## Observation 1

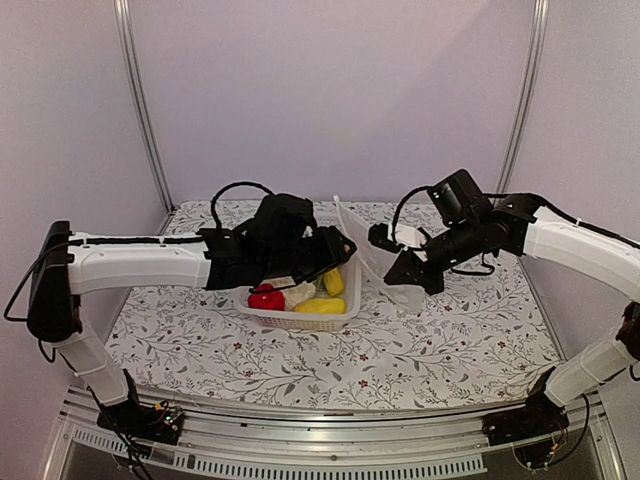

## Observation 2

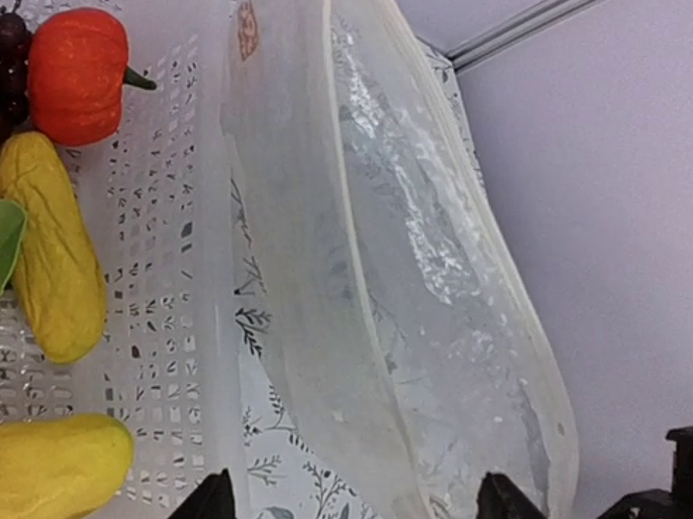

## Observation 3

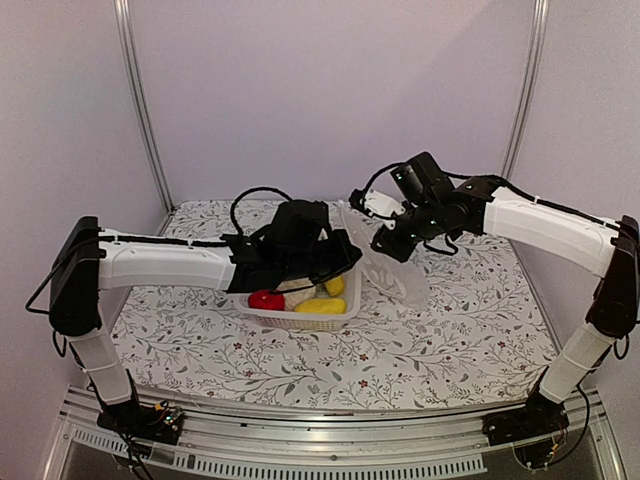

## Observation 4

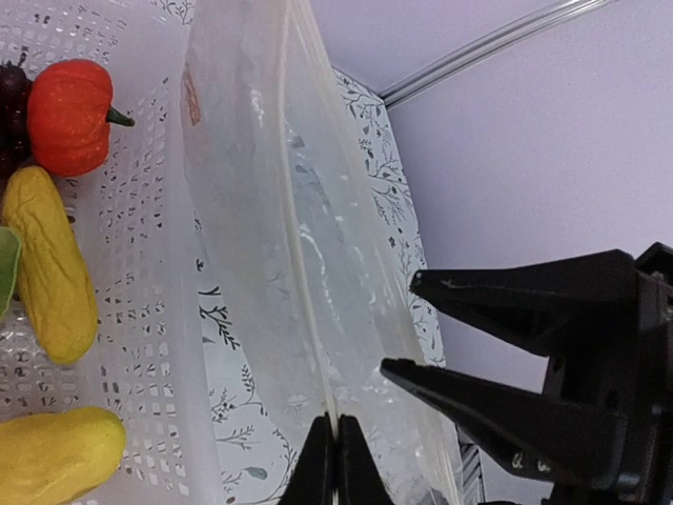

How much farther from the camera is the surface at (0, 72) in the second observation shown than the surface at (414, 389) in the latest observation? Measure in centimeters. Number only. 8.0
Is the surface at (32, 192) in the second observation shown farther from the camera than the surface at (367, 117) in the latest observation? no
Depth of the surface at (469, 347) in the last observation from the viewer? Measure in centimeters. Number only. 61.4
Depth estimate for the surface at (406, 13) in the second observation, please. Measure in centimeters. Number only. 62.8
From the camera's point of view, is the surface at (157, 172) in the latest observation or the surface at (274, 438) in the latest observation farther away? surface at (274, 438) in the latest observation
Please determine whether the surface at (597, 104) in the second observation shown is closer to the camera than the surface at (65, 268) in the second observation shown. no
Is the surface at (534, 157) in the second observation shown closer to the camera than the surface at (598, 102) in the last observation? no
